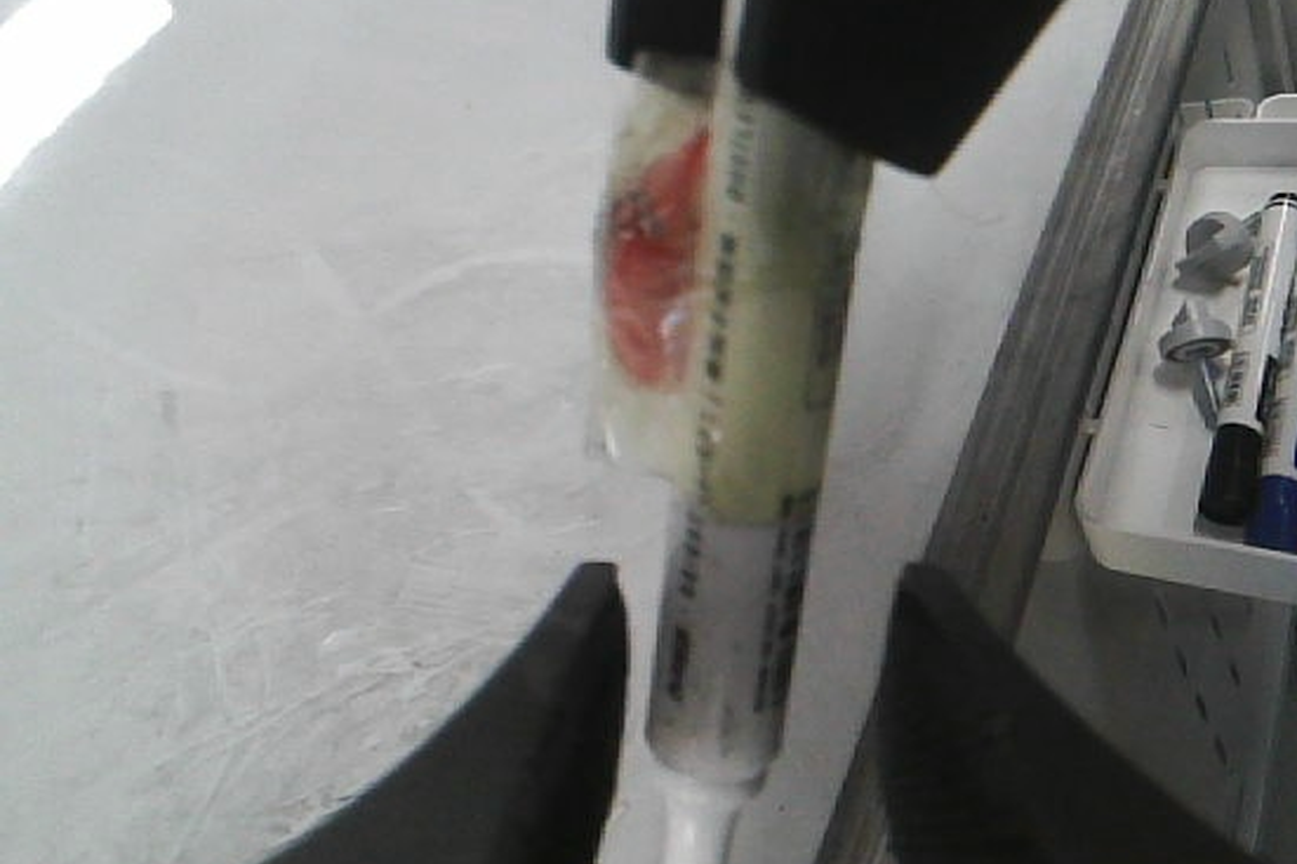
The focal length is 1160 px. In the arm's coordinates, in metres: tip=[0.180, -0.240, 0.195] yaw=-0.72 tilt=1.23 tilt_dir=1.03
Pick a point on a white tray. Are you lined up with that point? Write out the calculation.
White tray: at (1201, 554)
Spot straight below the gripper: (750, 645)
Offset right in the image: about 0.045 m
Offset up in the image: about 0.156 m
Image right, in the arm's axes = (cos(yaw), sin(yaw)) = (cos(-0.72), sin(-0.72)) = (0.752, -0.659)
Image up, in the arm's axes = (-sin(yaw), cos(yaw)) = (0.659, 0.752)
Move = offset right * image right + offset up * image up = 0.045 * (0.752, -0.659) + 0.156 * (0.659, 0.752) = (0.137, 0.088) m
New position = tip + move = (0.180, -0.240) + (0.137, 0.088) = (0.317, -0.152) m
Distance to move = sqrt(0.137^2 + 0.088^2) = 0.163 m
Lined up (within 0.02 m)? 0.163 >= 0.02, so no
